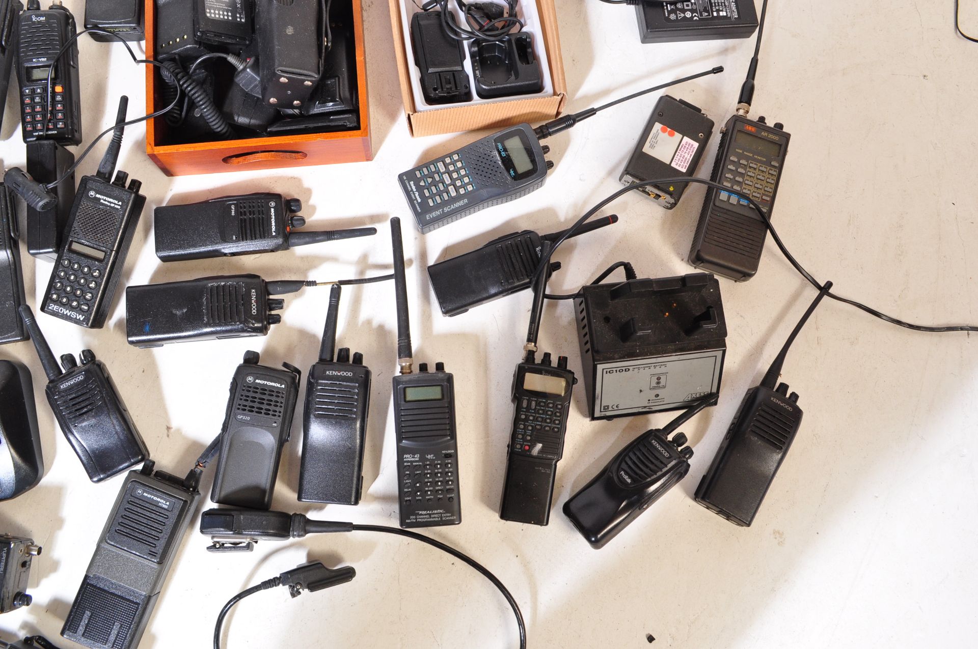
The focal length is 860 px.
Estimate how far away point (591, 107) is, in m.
0.91
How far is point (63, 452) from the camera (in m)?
0.83
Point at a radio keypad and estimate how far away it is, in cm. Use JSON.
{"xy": [444, 180], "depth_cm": 85.5}
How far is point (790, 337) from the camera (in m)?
0.86
